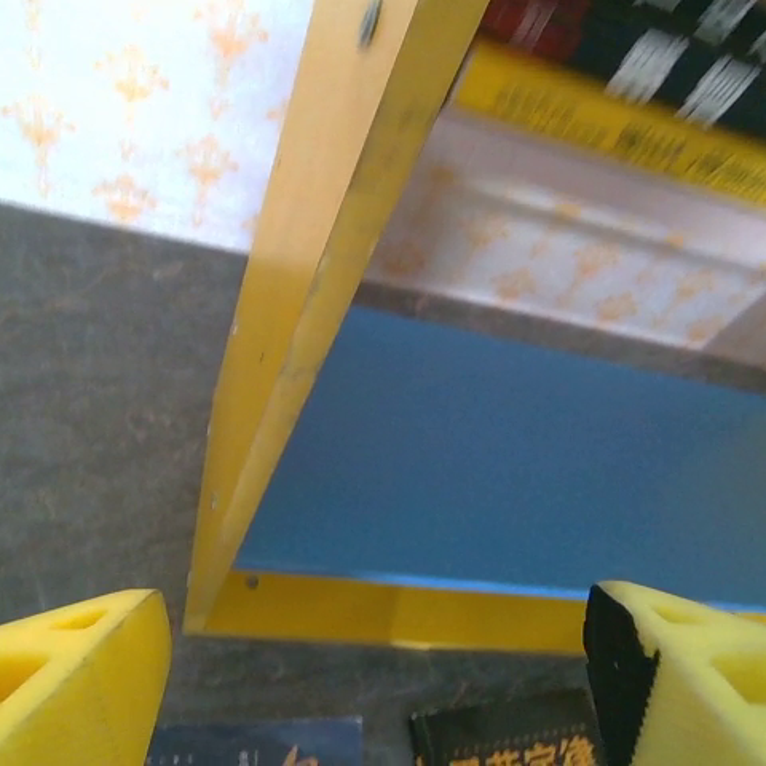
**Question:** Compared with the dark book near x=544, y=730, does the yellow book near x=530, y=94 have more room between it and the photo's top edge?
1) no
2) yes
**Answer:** 1

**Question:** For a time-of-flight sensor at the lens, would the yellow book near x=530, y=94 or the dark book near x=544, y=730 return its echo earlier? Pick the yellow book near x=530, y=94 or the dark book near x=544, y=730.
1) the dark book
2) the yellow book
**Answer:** 2

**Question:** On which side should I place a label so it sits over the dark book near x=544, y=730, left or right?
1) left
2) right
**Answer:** 2

